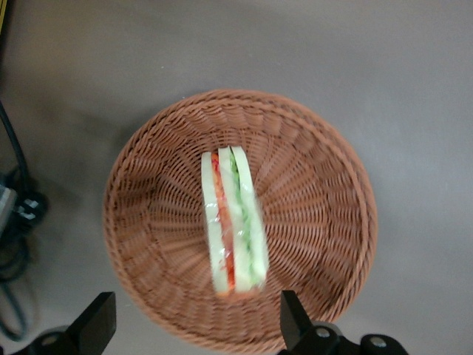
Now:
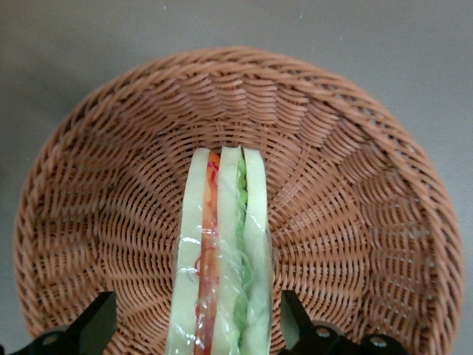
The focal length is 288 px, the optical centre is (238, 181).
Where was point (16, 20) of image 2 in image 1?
[68, 95]
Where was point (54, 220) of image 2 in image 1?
[123, 216]
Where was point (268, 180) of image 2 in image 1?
[251, 163]
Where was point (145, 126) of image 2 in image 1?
[167, 146]
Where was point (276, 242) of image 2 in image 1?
[264, 201]
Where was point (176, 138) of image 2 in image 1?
[188, 149]
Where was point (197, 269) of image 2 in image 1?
[218, 219]
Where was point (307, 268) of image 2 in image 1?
[288, 214]
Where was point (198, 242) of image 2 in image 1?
[216, 205]
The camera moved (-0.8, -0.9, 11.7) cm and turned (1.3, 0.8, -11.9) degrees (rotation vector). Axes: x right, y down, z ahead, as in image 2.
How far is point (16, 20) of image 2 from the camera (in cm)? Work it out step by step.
Match in image 1: (68, 95)
Lens distortion: small
Without the rotation = (68, 95) rotated by (-1.3, -0.8, 11.9) degrees = (85, 68)
Parallax in x = 85 - 16 = 69 px
Pixels from centre = 85 - 238 = -153 px
Depth = (focal length × move right - pixels from centre × move ahead) / parallax = (288 × (-0.8) - (-153) × 11.7) / 69 = (-230.4 - (-1790.1)) / 69 = 1559.7 / 69 = 22.6 cm
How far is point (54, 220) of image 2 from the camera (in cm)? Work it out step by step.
Match in image 1: (123, 216)
Lens distortion: small
Without the rotation = (123, 216) rotated by (-1.3, -0.8, 11.9) degrees = (113, 198)
Parallax in x = 113 - 54 = 59 px
Pixels from centre = 113 - 238 = -125 px
Depth = (focal length × move right - pixels from centre × move ahead) / parallax = (288 × (-0.8) - (-125) × 11.7) / 59 = (-230.4 - (-1462.5)) / 59 = 1232.1 / 59 = 20.9 cm
